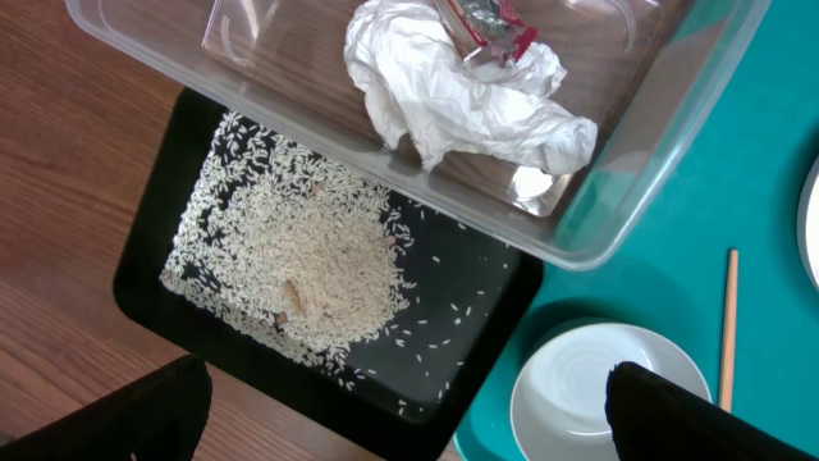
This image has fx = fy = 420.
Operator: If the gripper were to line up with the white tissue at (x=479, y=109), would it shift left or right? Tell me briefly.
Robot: right
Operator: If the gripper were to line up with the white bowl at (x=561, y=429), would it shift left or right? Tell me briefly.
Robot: right
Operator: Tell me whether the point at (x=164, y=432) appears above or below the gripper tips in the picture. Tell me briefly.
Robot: In the picture, the point at (x=164, y=432) is below the gripper tips.
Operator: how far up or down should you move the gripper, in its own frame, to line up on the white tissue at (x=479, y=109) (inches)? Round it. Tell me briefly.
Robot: 1 inch up.
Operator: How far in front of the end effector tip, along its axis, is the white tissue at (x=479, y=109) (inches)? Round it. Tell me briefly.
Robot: Something like 7 inches.
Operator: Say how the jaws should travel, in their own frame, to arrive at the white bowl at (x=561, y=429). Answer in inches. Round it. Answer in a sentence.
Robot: You'd move 4 inches to the right, 8 inches down and 6 inches forward.
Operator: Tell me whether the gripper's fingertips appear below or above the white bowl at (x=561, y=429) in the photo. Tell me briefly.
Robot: The gripper's fingertips appear above the white bowl at (x=561, y=429) in the photo.
